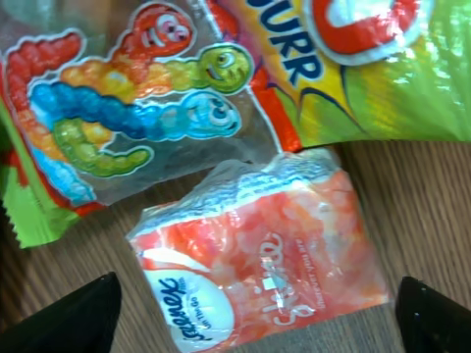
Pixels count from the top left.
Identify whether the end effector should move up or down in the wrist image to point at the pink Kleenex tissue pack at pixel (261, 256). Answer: Nudge it up.
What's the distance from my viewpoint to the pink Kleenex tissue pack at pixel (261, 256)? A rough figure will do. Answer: Approximately 0.09 m.
